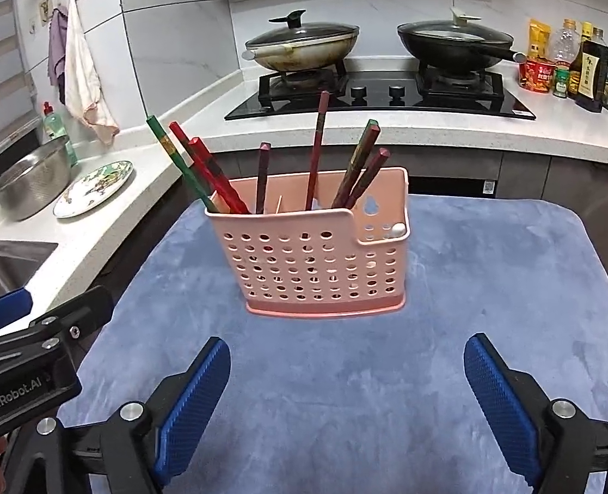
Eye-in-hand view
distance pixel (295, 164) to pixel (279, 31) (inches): 17
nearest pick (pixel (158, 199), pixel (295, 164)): pixel (158, 199)
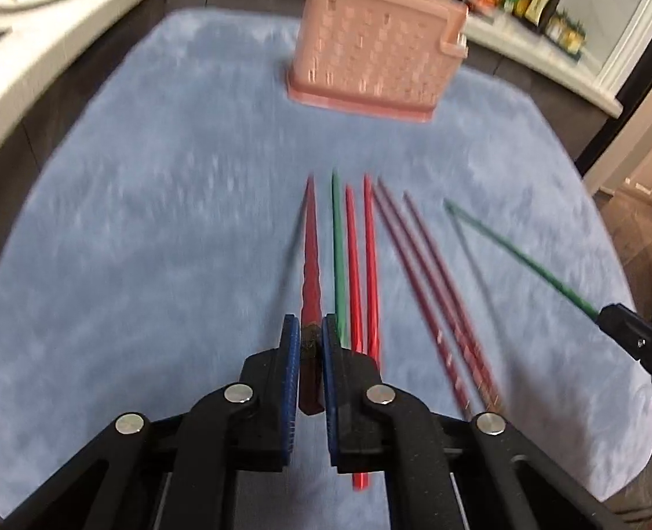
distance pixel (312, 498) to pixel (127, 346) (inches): 6
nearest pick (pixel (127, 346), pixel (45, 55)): pixel (127, 346)
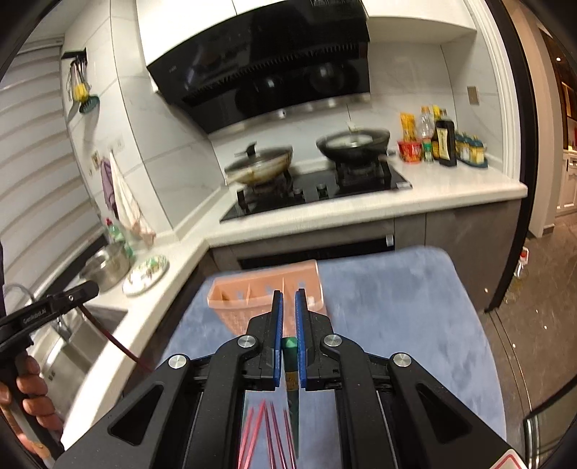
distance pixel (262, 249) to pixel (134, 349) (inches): 22
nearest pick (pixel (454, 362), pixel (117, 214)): pixel (454, 362)
